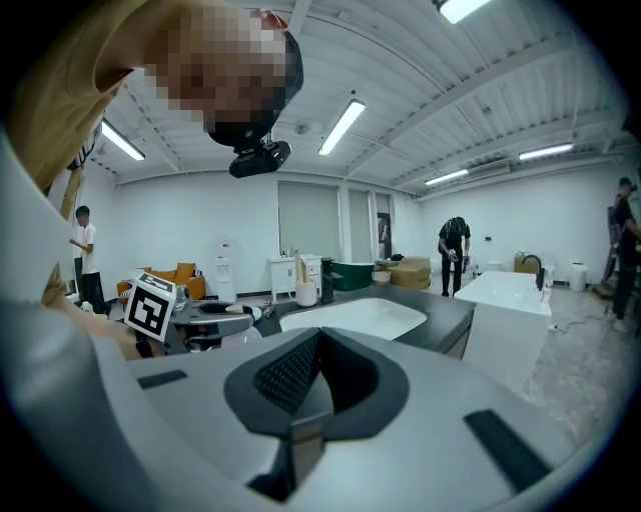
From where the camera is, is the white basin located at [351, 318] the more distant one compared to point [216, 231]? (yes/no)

No

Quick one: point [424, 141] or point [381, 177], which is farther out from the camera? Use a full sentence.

Measured from the camera, the farther of point [381, 177] and point [424, 141] is point [381, 177].

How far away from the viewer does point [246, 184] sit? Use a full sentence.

The z-distance from the camera to point [246, 184] is 2.80 m.

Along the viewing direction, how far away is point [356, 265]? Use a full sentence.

The image puts point [356, 265] at a depth of 2.91 m.

